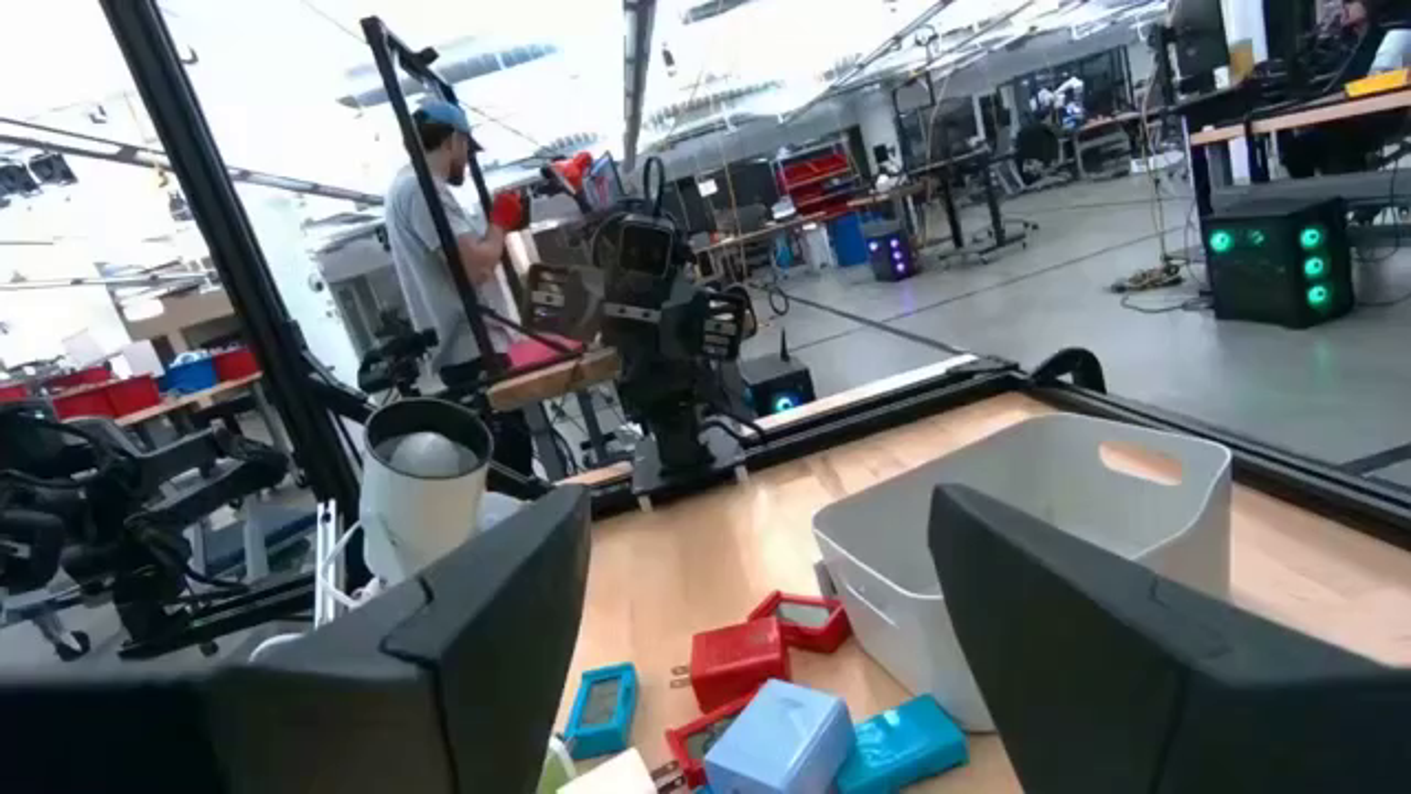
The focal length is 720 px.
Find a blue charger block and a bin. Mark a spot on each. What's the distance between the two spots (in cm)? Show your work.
Blue charger block: at (781, 750), depth ≈ 30.8 cm
Bin: at (1065, 448), depth ≈ 46.8 cm
Difference across the image ≈ 23.5 cm
Depth difference = 46.8 − 30.8 = 16.0 cm
Straight-line distance = √(difference across the image² + depth difference²) = √(23.5² + 16.0²) = 28.4 cm
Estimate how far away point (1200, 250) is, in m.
3.971
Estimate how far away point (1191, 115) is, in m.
3.516
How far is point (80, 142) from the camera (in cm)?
388.6
